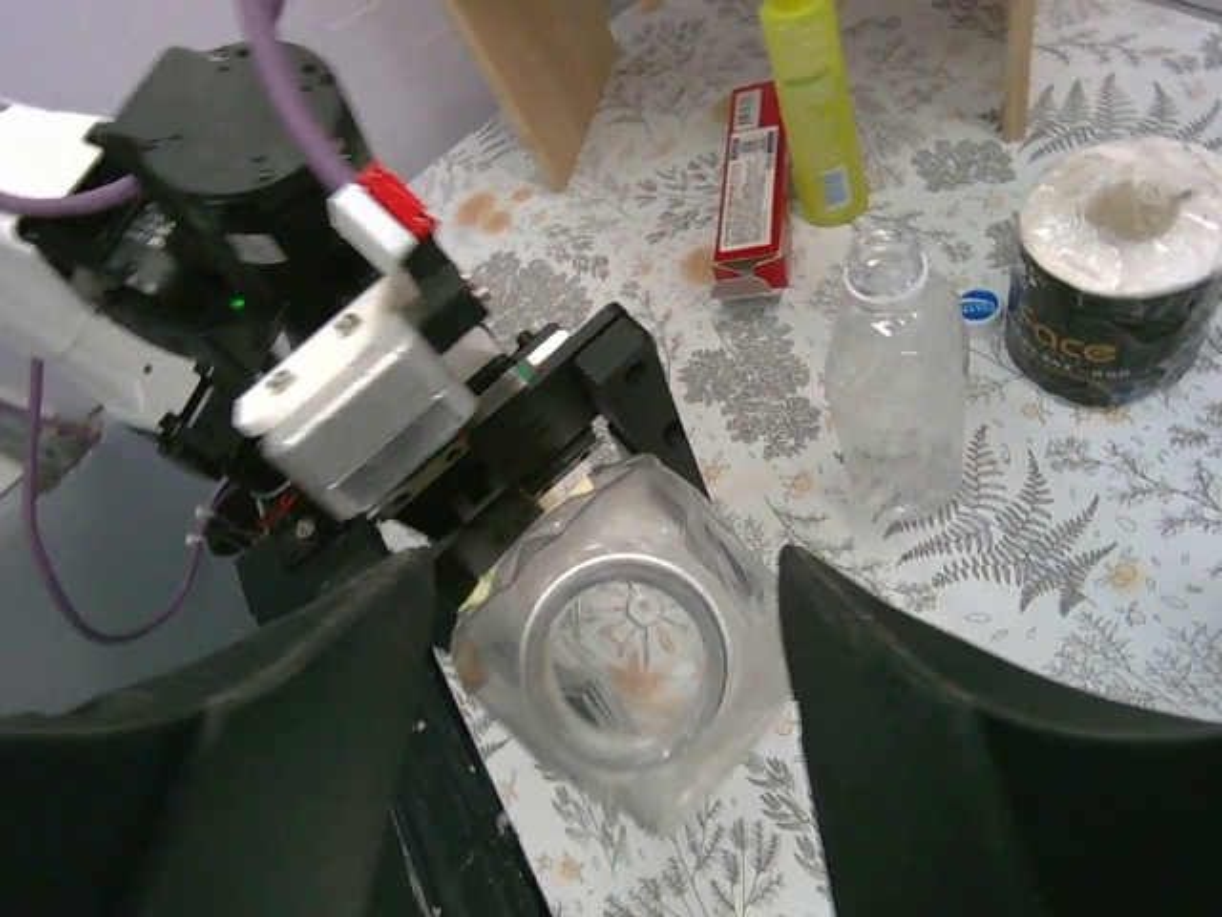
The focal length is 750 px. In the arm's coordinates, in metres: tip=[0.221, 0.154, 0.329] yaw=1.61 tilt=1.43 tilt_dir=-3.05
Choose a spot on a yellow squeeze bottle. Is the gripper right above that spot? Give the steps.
Yellow squeeze bottle: at (799, 27)
Where the gripper would land: (636, 596)
Gap right in the picture ≈ 0.066 m
Gap up in the picture ≈ 0.386 m
Picture right, in the arm's axes = (cos(yaw), sin(yaw)) = (cos(1.61), sin(1.61)) = (-0.039, 0.999)
Picture up, in the arm's axes = (-sin(yaw), cos(yaw)) = (-0.999, -0.039)
Move = gap right × picture right + gap up × picture up = 0.066 × (-0.039, 0.999) + 0.386 × (-0.999, -0.039) = (-0.388, 0.051) m
Target = tip + move = (0.221, 0.154) + (-0.388, 0.051) = (-0.167, 0.205) m
Length of the move = √((-0.388)² + 0.051²) = 0.391 m
Lined up (within 0.02 m)? 0.391 ≥ 0.02, so no
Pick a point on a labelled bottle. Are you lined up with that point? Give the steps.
Labelled bottle: at (898, 348)
Where the gripper would land: (636, 596)
Gap right in the picture ≈ 0.075 m
Gap up in the picture ≈ 0.139 m
Picture right, in the arm's axes = (cos(yaw), sin(yaw)) = (cos(1.61), sin(1.61)) = (-0.039, 0.999)
Picture up, in the arm's axes = (-sin(yaw), cos(yaw)) = (-0.999, -0.039)
Move = gap right × picture right + gap up × picture up = 0.075 × (-0.039, 0.999) + 0.139 × (-0.999, -0.039) = (-0.142, 0.070) m
Target = tip + move = (0.221, 0.154) + (-0.142, 0.070) = (0.079, 0.224) m
Length of the move = √((-0.142)² + 0.070²) = 0.158 m
Lined up (within 0.02 m)? 0.158 ≥ 0.02, so no
